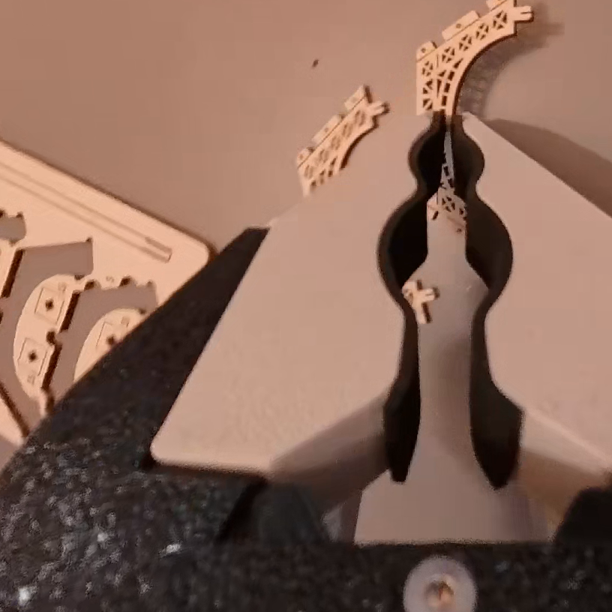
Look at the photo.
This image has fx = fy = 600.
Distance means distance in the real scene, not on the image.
- Tell me how far it is between pixel (307,568) and pixel (76,368).
- around 18.3 cm
- Tell me how far it is between pixel (209,546) and pixel (284,370).
- around 2.0 cm
- Tell me how far it is between pixel (382,457) and pixel (536,424).
- around 1.9 cm
- Estimate depth: pixel (76,368).
- around 22.7 cm
